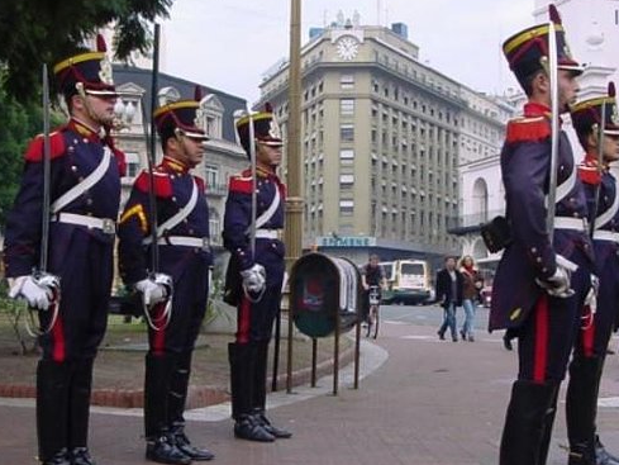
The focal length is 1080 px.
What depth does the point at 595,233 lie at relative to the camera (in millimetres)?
7553

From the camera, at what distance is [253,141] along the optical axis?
8.61 meters

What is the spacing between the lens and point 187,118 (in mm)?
7819

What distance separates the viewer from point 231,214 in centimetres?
840

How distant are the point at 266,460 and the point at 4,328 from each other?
13.3m

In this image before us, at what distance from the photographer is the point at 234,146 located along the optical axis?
246 feet

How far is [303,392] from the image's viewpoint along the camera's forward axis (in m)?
12.4

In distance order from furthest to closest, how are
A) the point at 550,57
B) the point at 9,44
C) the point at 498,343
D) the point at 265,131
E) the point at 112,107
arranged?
1. the point at 498,343
2. the point at 9,44
3. the point at 265,131
4. the point at 112,107
5. the point at 550,57

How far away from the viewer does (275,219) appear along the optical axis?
863 centimetres

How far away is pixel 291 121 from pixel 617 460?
11913mm

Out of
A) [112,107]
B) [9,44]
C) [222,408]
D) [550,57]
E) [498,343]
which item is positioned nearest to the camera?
[550,57]

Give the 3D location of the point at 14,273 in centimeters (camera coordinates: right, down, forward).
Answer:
(-167, 23, 612)

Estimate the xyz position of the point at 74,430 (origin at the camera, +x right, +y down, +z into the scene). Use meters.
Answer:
(-1.44, 1.20, 6.58)

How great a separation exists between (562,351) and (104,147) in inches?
120

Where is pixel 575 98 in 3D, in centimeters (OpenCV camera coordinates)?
(150, -76, 607)

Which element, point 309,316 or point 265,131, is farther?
point 309,316

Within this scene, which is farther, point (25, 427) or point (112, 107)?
point (25, 427)

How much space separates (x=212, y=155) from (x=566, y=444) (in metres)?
67.8

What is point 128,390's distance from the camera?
10398mm

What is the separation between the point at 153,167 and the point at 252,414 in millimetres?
2253

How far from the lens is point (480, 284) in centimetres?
3081

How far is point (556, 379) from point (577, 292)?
0.75m

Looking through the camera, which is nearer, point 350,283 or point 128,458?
point 128,458
